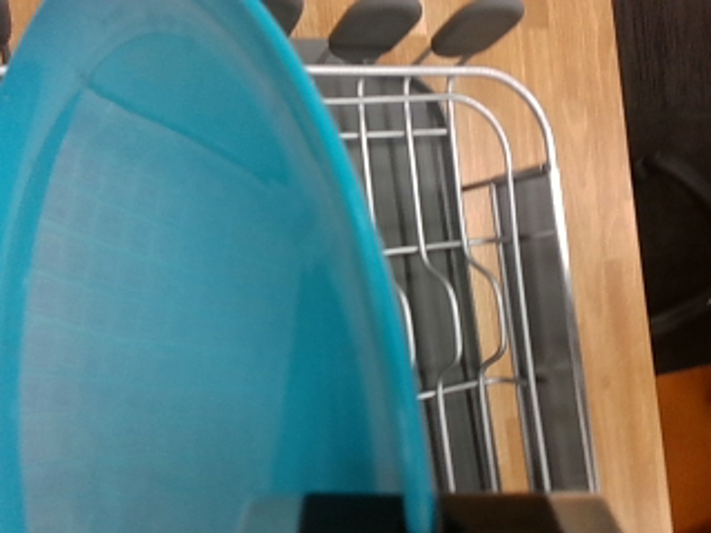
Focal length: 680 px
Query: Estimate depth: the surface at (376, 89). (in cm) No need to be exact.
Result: 43 centimetres
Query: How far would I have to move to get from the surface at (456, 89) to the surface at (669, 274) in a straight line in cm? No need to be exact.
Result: 122 centimetres
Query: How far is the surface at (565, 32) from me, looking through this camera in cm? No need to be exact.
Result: 52 centimetres
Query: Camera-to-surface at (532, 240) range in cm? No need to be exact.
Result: 39 centimetres
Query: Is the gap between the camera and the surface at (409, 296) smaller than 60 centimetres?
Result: yes
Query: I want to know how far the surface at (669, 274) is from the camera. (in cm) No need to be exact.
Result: 153 centimetres
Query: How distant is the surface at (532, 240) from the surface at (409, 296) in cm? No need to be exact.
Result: 8 centimetres
